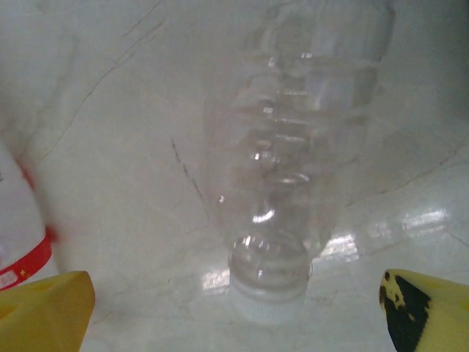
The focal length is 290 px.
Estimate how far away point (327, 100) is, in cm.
11.4
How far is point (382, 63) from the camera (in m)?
0.105
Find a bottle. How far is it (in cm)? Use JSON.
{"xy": [290, 94], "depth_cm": 11.7}
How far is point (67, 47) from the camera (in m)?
0.139
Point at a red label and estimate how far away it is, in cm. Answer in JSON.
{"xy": [31, 263], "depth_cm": 16.4}
